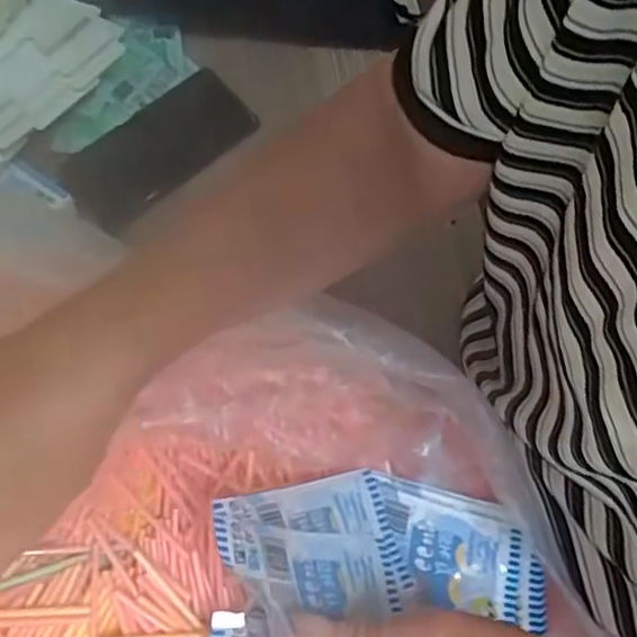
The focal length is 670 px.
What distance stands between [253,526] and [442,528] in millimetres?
116

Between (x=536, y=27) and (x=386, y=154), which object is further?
(x=386, y=154)

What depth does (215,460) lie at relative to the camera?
35.8cm

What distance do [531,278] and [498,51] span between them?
0.136 metres

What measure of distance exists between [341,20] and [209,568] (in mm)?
596

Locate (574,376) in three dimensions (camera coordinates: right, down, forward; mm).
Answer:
(110, 25, 288)

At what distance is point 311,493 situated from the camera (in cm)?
34.2

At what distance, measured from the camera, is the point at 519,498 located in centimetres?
35.1

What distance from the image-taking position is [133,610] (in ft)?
1.048

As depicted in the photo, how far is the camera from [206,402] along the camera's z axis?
361 mm

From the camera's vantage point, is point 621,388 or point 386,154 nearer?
point 621,388

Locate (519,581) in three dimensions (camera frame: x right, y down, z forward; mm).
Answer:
(108, 141, 357)

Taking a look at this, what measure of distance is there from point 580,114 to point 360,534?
0.224 metres

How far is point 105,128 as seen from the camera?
0.582 meters

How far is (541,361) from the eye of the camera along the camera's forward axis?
34.5 cm

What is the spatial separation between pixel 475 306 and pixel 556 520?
0.177 metres

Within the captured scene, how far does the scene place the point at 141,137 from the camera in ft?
1.905

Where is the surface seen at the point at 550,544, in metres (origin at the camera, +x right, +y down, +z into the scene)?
(0.121, 0.118, 0.348)

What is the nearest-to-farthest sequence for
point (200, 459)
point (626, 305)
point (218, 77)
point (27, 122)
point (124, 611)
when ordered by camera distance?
point (626, 305) < point (124, 611) < point (200, 459) < point (27, 122) < point (218, 77)

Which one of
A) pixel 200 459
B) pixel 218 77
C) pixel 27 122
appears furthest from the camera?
pixel 218 77

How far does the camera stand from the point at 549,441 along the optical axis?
0.312 meters

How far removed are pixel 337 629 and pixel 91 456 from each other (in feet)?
0.404
